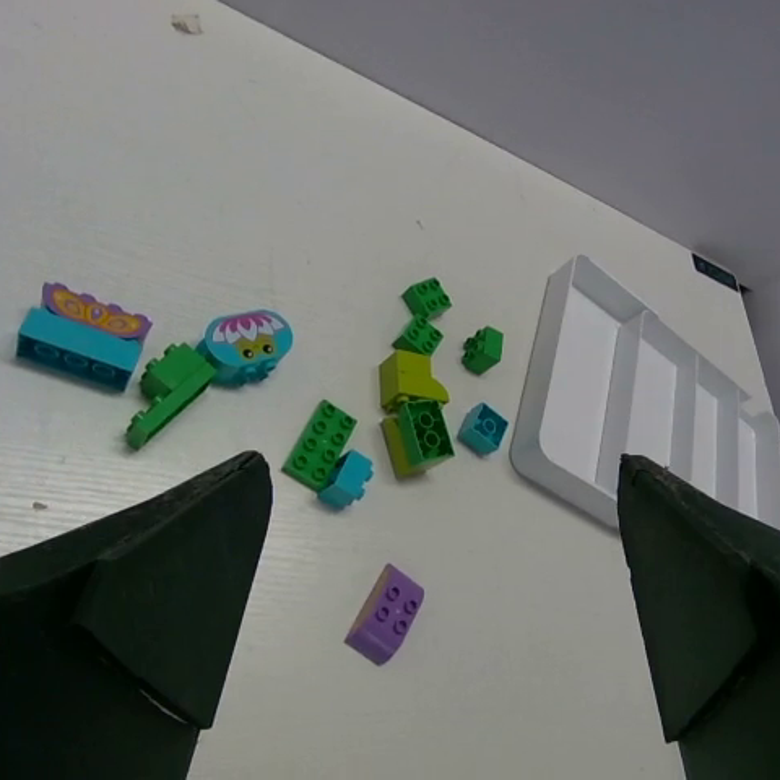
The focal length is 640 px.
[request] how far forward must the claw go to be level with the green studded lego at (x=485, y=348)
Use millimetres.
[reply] 315 mm from the fingertips.
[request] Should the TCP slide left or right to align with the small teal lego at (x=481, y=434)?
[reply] Right!
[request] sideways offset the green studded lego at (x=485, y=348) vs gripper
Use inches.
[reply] Best guess: 0.9 in right.
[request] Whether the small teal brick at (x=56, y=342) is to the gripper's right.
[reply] no
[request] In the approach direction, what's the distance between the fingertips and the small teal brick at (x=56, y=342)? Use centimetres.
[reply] Looks like 17.5 cm.
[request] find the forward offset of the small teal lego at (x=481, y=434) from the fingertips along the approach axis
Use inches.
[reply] The small teal lego at (x=481, y=434): 9.5 in.
